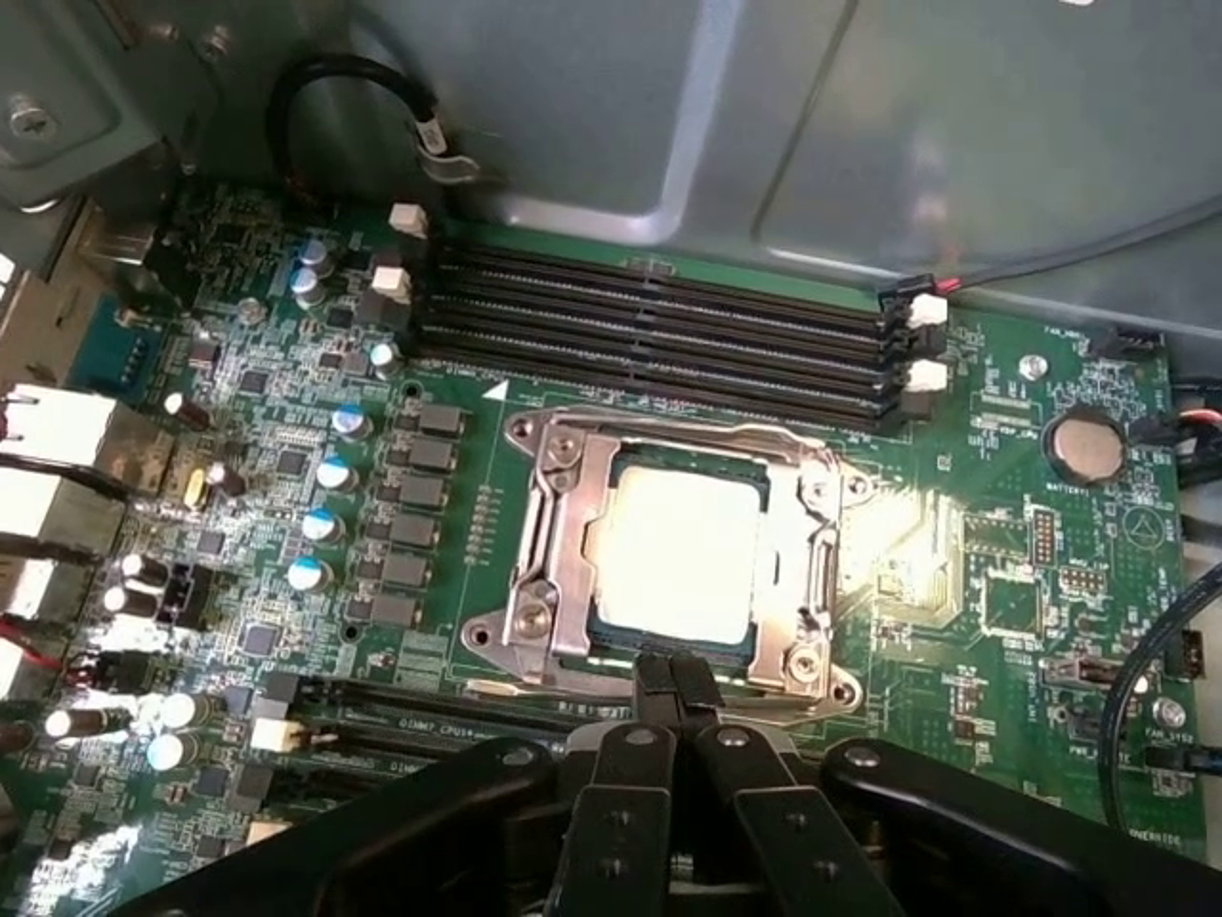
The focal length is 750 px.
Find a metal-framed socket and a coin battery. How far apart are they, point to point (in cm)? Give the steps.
Metal-framed socket: pixel (545, 480), depth ≈ 19.8 cm
Coin battery: pixel (1087, 446), depth ≈ 21.2 cm
Difference in the image plane ≈ 15.3 cm
Depth difference = 21.2 - 19.8 = 1.4 cm
Straight-line distance = √(difference in the image plane² + depth difference²) = √(15.3² + 1.4²) = 15.4 cm
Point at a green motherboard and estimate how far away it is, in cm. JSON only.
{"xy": [995, 554], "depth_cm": 20.5}
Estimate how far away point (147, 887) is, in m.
0.169
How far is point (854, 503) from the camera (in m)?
0.206
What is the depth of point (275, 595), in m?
0.189
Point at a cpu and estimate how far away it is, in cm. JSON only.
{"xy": [678, 554], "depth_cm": 19.1}
